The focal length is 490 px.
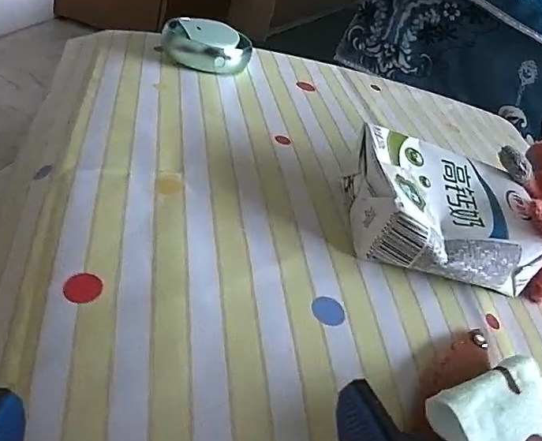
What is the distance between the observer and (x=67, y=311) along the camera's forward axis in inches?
6.36

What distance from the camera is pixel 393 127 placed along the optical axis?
0.362 m

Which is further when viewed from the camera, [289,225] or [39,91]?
[39,91]

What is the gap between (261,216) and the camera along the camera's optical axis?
9.12 inches

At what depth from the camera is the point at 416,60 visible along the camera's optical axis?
0.616m

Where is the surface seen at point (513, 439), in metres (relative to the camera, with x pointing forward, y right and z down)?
(0.146, 0.090, 0.073)

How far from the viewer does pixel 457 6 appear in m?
0.554

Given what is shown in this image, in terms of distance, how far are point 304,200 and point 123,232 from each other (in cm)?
9.7

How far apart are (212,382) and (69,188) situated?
11.7 centimetres

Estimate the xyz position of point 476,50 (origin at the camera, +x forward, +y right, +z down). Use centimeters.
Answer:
(57.0, 27.5, -22.3)

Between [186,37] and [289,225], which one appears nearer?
[289,225]

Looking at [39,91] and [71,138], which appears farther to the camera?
[39,91]

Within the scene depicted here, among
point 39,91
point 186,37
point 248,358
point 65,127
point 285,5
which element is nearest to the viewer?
point 248,358

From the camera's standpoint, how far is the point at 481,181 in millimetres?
254

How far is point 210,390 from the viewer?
0.155m

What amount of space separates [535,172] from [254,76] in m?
0.213

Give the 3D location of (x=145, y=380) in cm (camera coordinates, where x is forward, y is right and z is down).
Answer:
(15.0, -4.1, 5.3)

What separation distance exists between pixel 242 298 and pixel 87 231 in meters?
0.071

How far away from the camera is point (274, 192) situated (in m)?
0.250

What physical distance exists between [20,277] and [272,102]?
0.708 ft

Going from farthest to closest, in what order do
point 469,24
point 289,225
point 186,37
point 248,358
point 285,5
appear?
1. point 285,5
2. point 469,24
3. point 186,37
4. point 289,225
5. point 248,358

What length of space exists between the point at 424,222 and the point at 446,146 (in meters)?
0.182

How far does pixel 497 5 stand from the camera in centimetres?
49.9
